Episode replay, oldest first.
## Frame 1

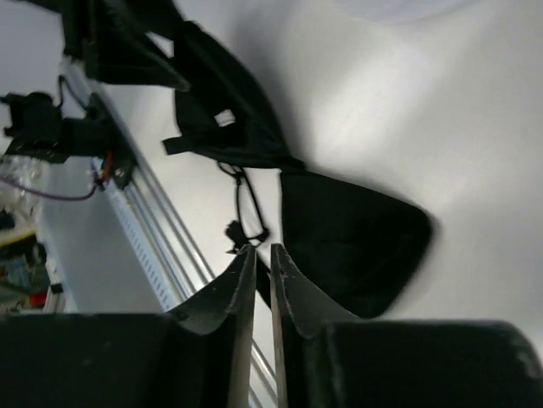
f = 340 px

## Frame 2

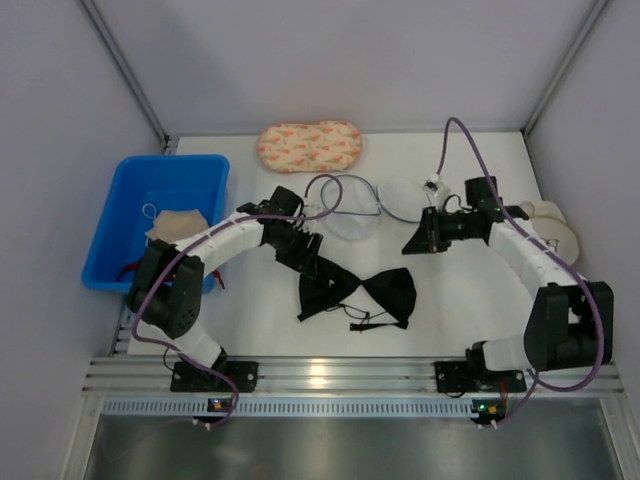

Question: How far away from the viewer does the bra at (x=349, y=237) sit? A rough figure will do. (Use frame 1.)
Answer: approx. 25cm

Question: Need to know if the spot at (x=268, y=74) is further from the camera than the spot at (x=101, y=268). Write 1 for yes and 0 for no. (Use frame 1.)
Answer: 0

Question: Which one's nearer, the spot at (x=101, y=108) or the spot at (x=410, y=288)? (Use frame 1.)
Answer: the spot at (x=410, y=288)

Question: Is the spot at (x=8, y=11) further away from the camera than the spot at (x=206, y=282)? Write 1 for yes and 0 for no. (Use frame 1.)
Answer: 1

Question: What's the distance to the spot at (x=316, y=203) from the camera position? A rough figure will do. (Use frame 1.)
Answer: approx. 27cm

